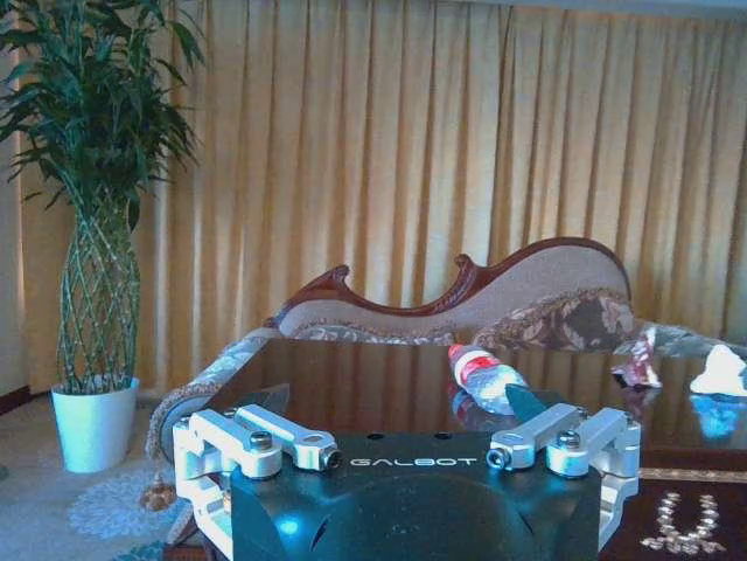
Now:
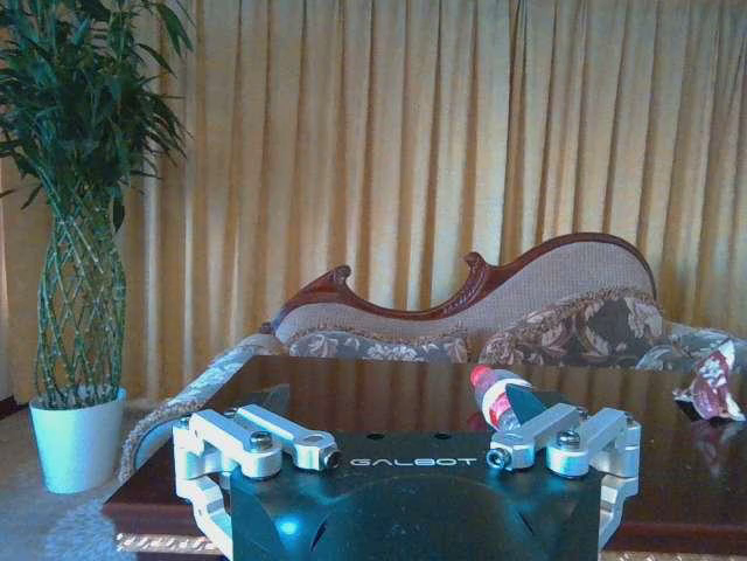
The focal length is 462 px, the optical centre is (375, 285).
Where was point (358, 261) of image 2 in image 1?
[356, 261]
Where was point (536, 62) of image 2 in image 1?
[524, 77]
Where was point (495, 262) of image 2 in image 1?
[483, 263]
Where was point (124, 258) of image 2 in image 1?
[138, 256]
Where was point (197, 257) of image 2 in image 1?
[204, 256]
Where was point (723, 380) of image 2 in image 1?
[645, 356]
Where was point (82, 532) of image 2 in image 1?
[101, 506]
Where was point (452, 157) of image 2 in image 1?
[444, 165]
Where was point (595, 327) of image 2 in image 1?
[572, 324]
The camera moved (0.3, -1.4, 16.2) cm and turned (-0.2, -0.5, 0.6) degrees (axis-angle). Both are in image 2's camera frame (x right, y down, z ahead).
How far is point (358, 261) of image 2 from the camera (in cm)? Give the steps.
Same point in image 1: (356, 261)
Lens distortion: small
Without the rotation = (356, 261) rotated by (0.2, 0.5, -0.6) degrees = (360, 260)
Parallax in x = 360 − 358 = 2 px, too small to triangulate
Estimated depth ≈ 248.1 cm
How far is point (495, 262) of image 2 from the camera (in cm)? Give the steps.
Same point in image 1: (483, 263)
Lens distortion: small
Without the rotation = (483, 263) rotated by (0.2, 0.5, -0.6) degrees = (487, 260)
Parallax in x = 487 − 495 = -8 px, too small to triangulate
Estimated depth ≈ 243.2 cm
